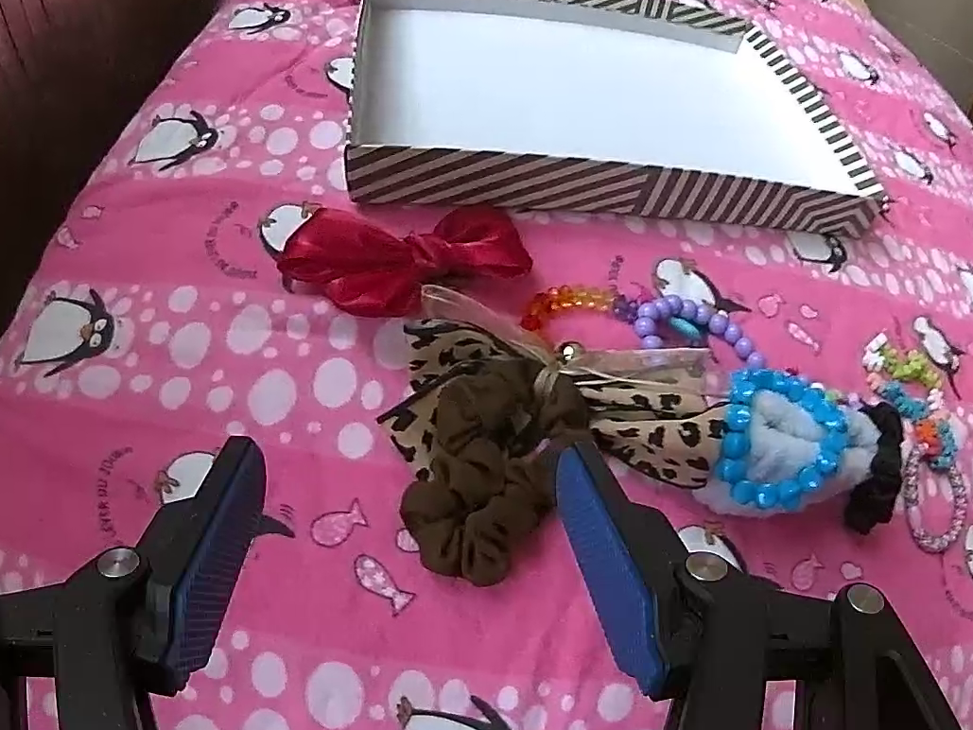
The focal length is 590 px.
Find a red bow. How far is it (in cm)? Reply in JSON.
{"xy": [371, 272], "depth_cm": 23.6}
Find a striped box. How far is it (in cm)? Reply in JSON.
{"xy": [381, 170], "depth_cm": 26.5}
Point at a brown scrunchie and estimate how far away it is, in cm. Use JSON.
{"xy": [487, 495], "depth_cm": 18.6}
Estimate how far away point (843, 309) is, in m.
0.264
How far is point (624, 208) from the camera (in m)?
0.284
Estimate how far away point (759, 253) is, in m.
0.284
